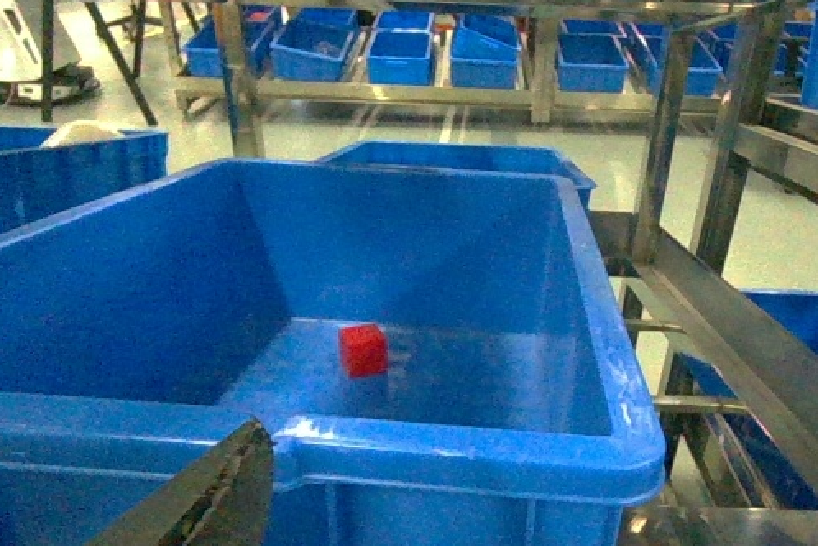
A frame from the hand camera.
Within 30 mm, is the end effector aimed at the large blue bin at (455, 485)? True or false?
false
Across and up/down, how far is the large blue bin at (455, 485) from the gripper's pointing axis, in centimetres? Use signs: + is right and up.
[-2.1, -8.1]
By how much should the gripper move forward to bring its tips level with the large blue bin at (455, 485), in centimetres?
7.0
